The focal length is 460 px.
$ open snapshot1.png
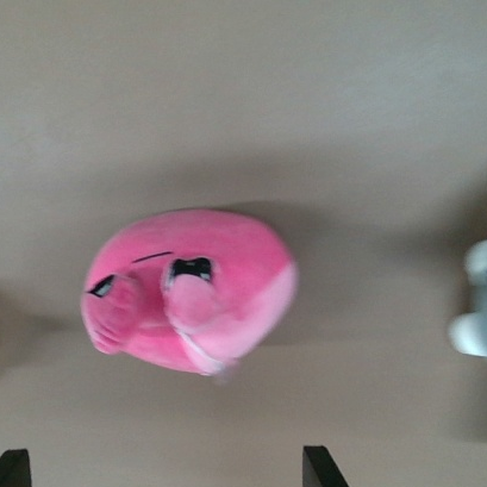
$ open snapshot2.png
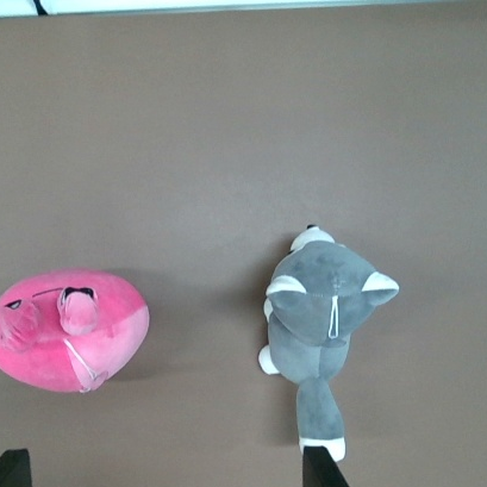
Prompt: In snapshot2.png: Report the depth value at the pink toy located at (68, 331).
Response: That's 17.4 inches.

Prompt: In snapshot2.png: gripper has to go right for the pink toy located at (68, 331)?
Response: no

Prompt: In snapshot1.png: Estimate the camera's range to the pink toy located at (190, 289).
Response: Depth: 11.6 inches.

